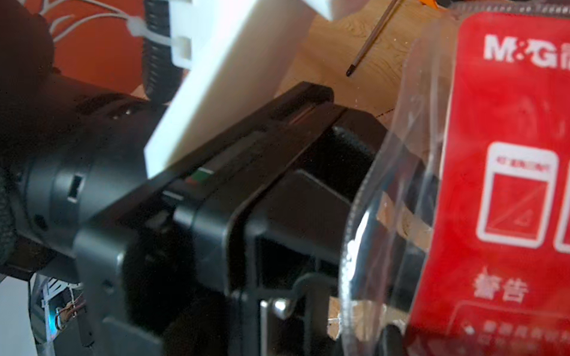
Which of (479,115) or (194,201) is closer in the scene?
(479,115)

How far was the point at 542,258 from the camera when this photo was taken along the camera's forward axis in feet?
0.27

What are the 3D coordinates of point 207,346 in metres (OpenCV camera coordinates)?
(-0.020, 0.043, 0.129)

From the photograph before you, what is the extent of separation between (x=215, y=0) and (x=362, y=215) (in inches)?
2.77

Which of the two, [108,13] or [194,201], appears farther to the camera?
[108,13]

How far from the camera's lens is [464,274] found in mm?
91

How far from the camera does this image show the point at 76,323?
1.821ft

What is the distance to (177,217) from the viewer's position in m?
0.12

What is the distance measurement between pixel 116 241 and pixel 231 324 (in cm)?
4.0

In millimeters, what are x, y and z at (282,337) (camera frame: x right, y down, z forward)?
(1, 43, 128)

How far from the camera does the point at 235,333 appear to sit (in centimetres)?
13.0

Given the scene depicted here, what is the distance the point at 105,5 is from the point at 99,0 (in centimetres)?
1.1

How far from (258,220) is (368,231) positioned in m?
0.03

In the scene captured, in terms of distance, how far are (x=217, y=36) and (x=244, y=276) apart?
62 millimetres

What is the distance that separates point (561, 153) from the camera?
0.240ft

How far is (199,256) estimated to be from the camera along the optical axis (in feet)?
0.38

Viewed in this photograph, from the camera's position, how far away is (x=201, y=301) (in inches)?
4.90

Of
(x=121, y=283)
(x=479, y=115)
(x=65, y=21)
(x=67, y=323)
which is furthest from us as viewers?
(x=65, y=21)

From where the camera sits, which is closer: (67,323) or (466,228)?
(466,228)

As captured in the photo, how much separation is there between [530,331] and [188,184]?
0.09 metres

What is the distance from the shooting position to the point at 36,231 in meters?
0.17

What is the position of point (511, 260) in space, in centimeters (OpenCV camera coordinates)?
(5.1, 1.8, 8.5)

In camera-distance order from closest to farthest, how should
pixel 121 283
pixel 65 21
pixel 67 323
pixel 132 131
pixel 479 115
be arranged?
pixel 479 115 < pixel 121 283 < pixel 132 131 < pixel 67 323 < pixel 65 21
